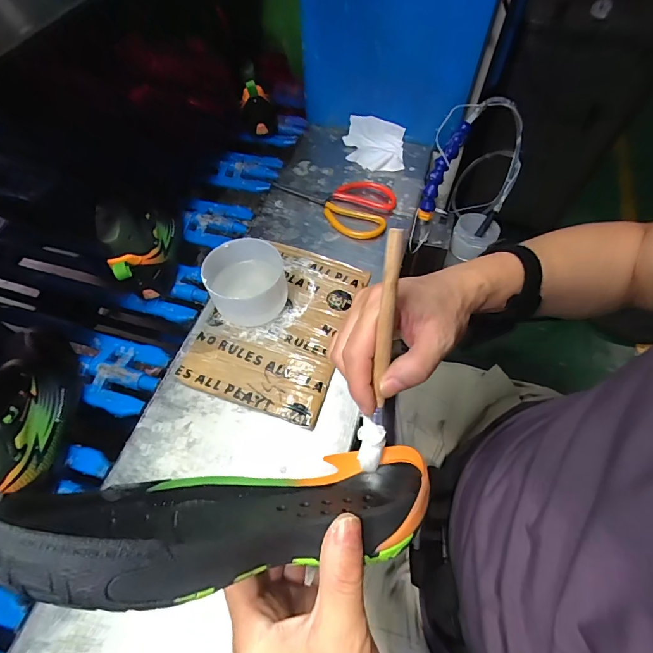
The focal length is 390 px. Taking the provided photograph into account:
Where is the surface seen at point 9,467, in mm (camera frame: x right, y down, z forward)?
(-306, 136, 387)

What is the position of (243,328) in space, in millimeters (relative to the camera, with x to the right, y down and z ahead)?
(-105, 2, 491)

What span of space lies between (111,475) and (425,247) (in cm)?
54.1

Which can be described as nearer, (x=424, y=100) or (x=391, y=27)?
(x=391, y=27)

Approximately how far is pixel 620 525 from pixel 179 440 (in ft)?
1.29

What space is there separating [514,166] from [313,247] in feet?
1.31

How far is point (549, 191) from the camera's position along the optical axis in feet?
5.10

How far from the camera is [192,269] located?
602 mm

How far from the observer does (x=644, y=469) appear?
21.1 centimetres

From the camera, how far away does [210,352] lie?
478 millimetres

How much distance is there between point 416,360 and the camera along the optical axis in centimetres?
25.8

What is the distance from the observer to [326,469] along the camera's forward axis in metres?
0.41

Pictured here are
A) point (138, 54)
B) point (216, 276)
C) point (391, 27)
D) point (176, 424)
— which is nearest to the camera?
point (176, 424)

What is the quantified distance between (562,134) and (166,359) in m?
1.46

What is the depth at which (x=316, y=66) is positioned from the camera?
70.7 centimetres

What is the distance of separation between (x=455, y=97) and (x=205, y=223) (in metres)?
0.53

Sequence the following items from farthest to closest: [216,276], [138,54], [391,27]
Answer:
[138,54], [391,27], [216,276]

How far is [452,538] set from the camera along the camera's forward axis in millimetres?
343

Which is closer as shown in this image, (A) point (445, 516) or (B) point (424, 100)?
(A) point (445, 516)

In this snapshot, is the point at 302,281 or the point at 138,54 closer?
the point at 302,281

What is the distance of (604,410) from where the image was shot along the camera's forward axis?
256 millimetres

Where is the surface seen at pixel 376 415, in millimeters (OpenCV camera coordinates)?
(37, 65, 283)

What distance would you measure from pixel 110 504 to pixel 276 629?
0.387ft
